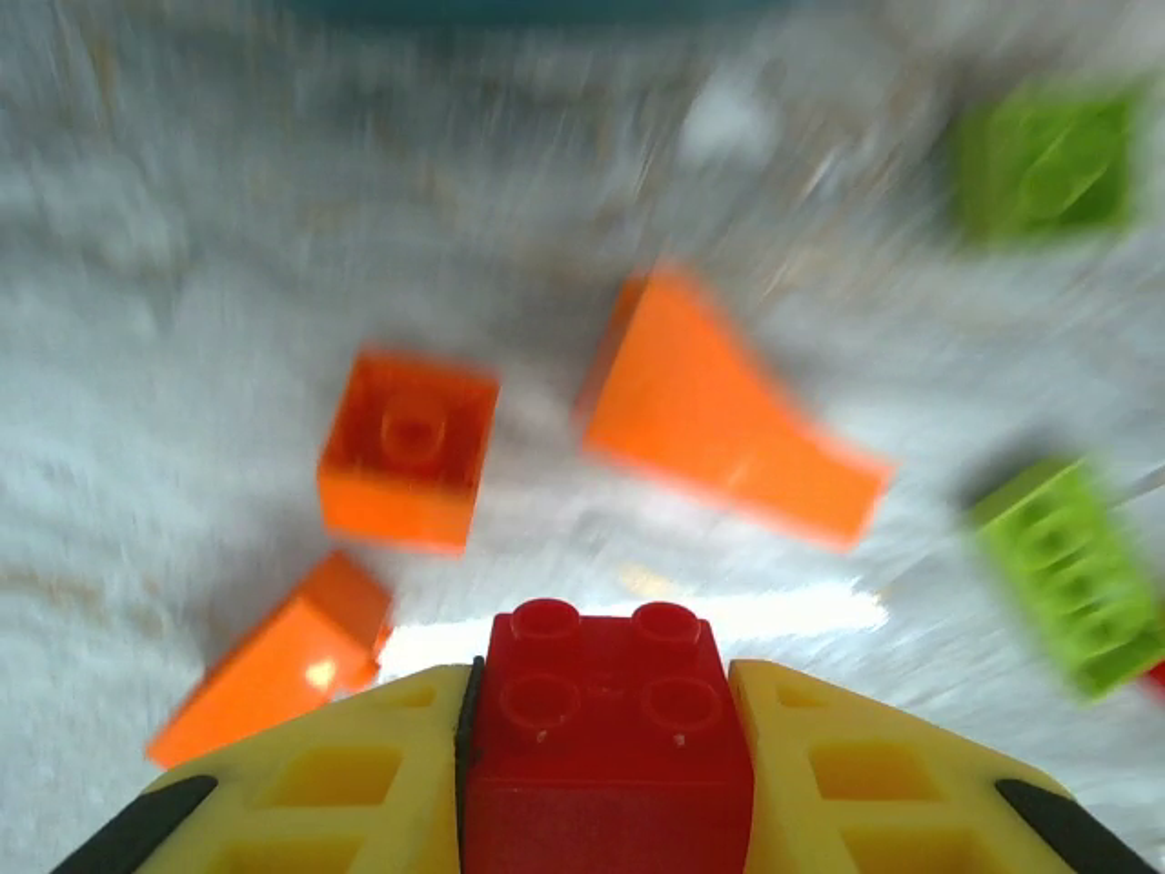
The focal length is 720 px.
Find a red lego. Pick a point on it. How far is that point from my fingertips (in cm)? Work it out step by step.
Where the fingertips would meet: pixel (601, 706), depth ≈ 9.3 cm
Red lego: pixel (612, 765), depth ≈ 6.6 cm
Ahead = object depth − fingertip depth = 6.6 − 9.3 = -2.7 cm
Right of the fingertips ≈ 0.1 cm
Down from the fingertips ≈ -0.5 cm
Distance = √(ahead² + right² + down²) = √((-2.7)² + 0.1² + (-0.5)²) = 2.7 cm
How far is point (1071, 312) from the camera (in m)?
0.18
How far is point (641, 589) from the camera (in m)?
0.18
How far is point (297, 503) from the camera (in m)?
0.17
